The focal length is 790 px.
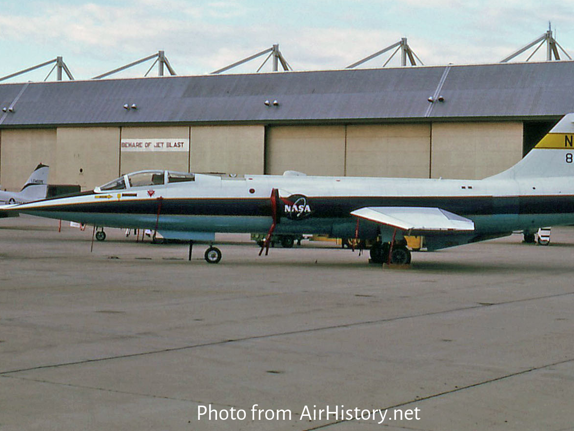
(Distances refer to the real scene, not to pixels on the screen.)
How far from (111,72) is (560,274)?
167 ft

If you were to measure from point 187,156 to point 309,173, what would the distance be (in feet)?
30.7

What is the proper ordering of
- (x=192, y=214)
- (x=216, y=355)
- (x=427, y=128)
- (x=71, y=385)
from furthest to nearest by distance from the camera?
(x=427, y=128), (x=192, y=214), (x=216, y=355), (x=71, y=385)

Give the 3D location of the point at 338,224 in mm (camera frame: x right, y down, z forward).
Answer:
(1455, 260, 22316)

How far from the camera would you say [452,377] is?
7.82 m

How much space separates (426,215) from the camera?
844 inches

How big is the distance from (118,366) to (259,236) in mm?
19519

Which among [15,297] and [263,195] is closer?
[15,297]

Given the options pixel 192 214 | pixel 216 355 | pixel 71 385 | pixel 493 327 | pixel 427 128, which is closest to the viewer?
pixel 71 385

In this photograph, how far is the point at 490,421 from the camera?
244 inches

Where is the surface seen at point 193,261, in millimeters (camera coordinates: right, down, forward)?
(-2627, 1307, 22529)

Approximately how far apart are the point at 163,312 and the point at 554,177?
1478 cm

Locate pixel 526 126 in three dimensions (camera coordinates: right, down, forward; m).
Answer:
(16.79, -6.26, 55.23)

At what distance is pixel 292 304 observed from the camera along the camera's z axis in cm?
1348

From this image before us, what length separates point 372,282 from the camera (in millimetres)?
17440

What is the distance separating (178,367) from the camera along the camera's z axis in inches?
323

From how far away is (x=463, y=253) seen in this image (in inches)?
1108

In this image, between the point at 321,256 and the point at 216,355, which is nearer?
the point at 216,355

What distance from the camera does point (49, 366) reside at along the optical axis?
8.08 m

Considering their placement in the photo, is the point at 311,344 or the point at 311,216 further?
the point at 311,216

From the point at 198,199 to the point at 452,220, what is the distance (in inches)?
271

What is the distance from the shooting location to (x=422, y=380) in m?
7.68

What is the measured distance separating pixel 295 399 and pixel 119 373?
194cm
